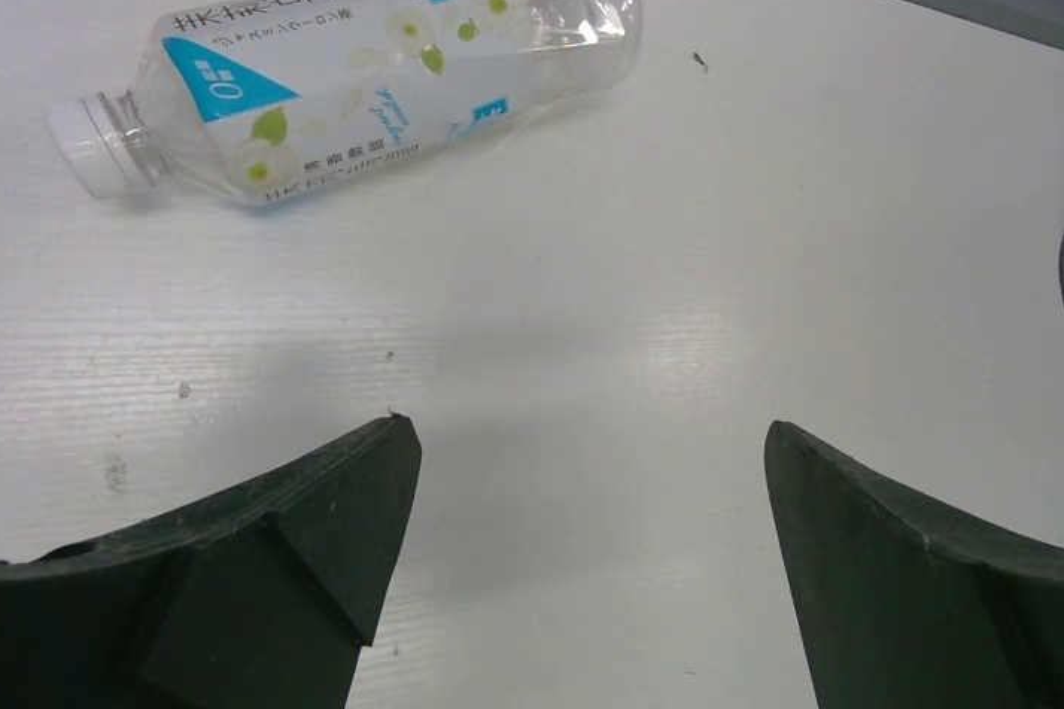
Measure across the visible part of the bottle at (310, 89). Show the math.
Physical size: about 20.5 cm
Endpoints: (54, 139), (639, 27)
Size in pixels = sqrt((639 - 54)^2 + (139 - 27)^2) = 596 px
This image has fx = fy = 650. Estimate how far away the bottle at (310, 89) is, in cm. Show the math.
Distance = focal length * physical size / size in pixels = 650 * 20.5 / 596 = 22.4 cm
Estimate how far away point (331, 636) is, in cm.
10.6
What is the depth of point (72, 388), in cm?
22.5
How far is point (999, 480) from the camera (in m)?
0.448
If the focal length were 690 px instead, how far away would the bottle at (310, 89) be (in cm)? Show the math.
Distance = focal length * physical size / size in pixels = 690 * 20.5 / 596 = 23.7 cm
